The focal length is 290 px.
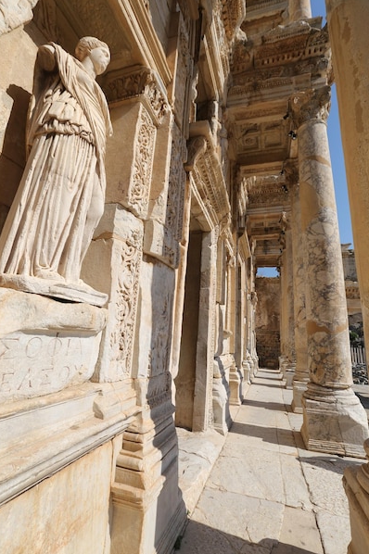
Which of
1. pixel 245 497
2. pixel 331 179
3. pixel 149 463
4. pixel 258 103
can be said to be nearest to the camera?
pixel 149 463

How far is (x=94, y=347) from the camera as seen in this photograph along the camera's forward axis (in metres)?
1.83

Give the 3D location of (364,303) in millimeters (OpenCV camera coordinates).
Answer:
(1219, 177, 1945)

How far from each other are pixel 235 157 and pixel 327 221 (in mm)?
4425

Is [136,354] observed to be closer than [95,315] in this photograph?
No

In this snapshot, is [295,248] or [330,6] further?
[295,248]

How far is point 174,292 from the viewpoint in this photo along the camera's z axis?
307 cm

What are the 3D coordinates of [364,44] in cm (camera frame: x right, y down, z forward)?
(135, -175, 213)

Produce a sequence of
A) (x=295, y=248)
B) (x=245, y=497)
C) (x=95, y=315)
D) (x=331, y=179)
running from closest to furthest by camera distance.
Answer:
(x=95, y=315) → (x=245, y=497) → (x=331, y=179) → (x=295, y=248)

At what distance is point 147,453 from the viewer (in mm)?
2079

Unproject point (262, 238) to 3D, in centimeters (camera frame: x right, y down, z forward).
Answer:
(421, -209, 1539)

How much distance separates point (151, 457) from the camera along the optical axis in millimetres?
2096

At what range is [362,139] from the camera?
1.99 metres

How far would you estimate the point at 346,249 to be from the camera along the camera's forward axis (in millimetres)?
22329

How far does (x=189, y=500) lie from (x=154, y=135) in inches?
139

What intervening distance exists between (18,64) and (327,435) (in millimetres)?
5760

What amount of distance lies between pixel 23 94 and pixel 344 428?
5.65m

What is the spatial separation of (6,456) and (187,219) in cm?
291

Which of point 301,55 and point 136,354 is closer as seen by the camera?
point 136,354

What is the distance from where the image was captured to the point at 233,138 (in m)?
8.14

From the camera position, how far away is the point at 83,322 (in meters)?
1.58

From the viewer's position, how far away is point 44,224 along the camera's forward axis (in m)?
1.50

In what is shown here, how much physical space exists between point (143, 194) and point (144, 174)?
0.61 feet
